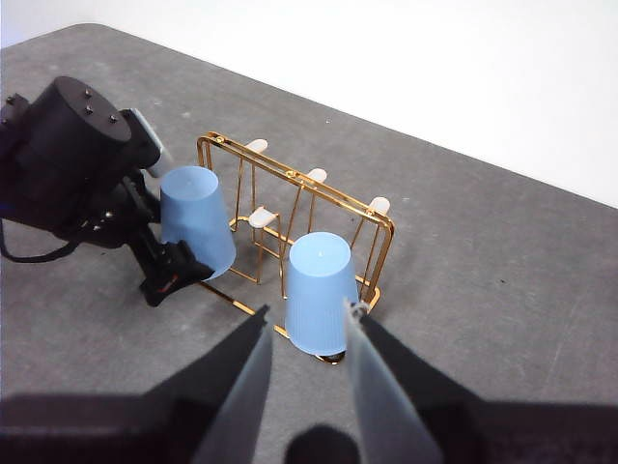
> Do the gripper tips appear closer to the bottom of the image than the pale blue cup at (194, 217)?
Yes
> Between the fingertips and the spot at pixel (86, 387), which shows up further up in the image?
The fingertips
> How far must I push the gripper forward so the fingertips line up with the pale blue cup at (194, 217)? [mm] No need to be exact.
272 millimetres
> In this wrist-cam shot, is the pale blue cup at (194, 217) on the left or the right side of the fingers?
Left
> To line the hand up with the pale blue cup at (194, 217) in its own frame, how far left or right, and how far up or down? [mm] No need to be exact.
114 millimetres left, 65 millimetres down
